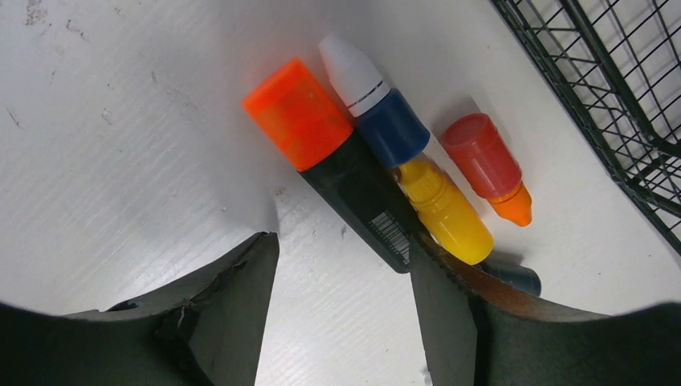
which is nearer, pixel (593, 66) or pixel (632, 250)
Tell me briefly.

Looking at pixel (593, 66) and pixel (632, 250), what sits nearer the lens is pixel (593, 66).

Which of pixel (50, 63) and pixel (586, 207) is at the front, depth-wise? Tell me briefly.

Checking pixel (50, 63) against pixel (586, 207), the one with less depth is pixel (50, 63).

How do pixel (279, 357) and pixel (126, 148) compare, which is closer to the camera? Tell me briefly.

Of pixel (279, 357) and pixel (126, 148), the shallower in depth is pixel (126, 148).

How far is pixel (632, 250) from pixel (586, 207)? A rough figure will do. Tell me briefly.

The distance from pixel (632, 250) to pixel (586, 207) is 5cm.

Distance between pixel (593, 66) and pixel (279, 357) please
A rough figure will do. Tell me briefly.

The straight-line distance between pixel (593, 66) and pixel (279, 357) is 21cm.

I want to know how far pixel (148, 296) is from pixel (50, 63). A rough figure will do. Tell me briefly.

The distance separating pixel (148, 296) and pixel (50, 63) is roughly 9cm.

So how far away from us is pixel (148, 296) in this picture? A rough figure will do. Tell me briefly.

Pixel (148, 296) appears at a camera distance of 8cm.

